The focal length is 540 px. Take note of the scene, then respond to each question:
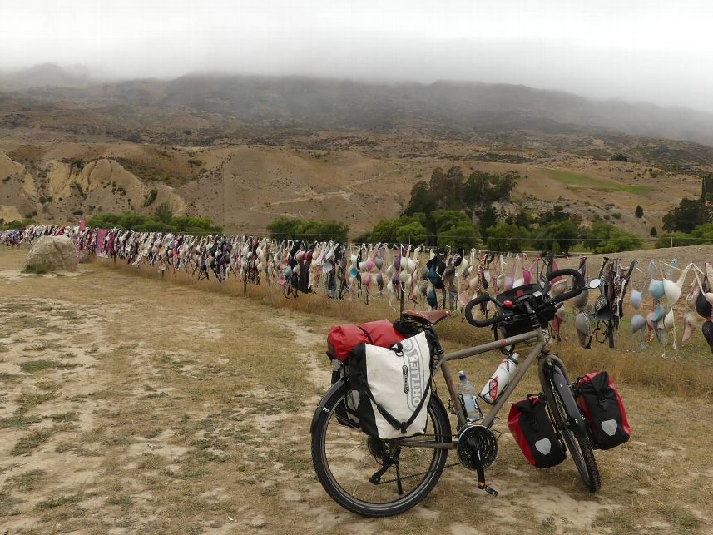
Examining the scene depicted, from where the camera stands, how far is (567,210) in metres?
76.8

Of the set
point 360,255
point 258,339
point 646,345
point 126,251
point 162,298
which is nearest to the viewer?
point 646,345

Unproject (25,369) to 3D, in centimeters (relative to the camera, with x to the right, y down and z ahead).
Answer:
(-409, 125, 656)

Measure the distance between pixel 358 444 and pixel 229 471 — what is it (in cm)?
110

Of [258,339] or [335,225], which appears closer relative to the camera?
[258,339]

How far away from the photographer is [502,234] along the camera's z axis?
4440cm

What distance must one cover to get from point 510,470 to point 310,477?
151 cm

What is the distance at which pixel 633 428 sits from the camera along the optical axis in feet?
17.4

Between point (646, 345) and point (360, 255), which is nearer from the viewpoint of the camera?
point (646, 345)

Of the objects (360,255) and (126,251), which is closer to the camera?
(360,255)

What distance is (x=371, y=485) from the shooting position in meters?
3.93

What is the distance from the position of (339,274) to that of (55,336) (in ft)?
16.7

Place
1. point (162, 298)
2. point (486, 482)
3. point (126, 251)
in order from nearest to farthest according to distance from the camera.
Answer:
point (486, 482), point (162, 298), point (126, 251)

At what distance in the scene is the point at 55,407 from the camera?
5.29m

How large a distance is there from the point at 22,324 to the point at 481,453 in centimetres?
844

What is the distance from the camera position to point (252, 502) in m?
3.62

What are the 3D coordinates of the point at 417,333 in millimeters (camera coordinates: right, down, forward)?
(382, 417, 3545)

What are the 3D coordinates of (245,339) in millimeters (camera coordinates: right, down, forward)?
(-1813, 1151, 8772)

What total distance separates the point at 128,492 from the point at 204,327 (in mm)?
6125

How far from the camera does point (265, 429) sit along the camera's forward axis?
4.94 meters

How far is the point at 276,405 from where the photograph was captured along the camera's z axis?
5607mm

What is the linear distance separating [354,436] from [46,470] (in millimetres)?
2408

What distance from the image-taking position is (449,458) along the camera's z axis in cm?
486
